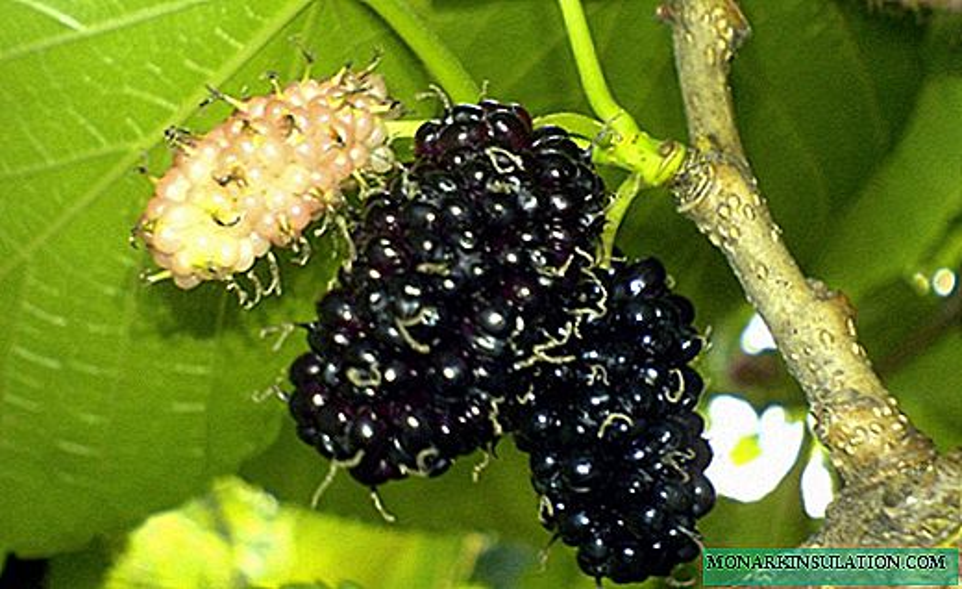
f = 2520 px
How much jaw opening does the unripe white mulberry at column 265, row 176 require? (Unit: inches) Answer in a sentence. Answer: The width across the unripe white mulberry at column 265, row 176 works out to 0.4 inches.
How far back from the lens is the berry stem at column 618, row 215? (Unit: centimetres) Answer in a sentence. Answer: The distance from the camera to the berry stem at column 618, row 215 is 17.2 centimetres.
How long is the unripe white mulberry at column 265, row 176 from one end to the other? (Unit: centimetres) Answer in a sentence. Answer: The span of the unripe white mulberry at column 265, row 176 along its longest direction is 2.0 centimetres.
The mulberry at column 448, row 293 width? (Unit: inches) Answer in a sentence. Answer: Measured across, the mulberry at column 448, row 293 comes to 0.6 inches.
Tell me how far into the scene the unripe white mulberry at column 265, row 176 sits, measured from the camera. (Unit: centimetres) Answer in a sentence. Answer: The range from the camera to the unripe white mulberry at column 265, row 176 is 17.2 centimetres.
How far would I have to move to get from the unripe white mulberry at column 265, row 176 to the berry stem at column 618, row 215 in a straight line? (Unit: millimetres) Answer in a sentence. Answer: The actual distance between the unripe white mulberry at column 265, row 176 and the berry stem at column 618, row 215 is close to 24 millimetres.
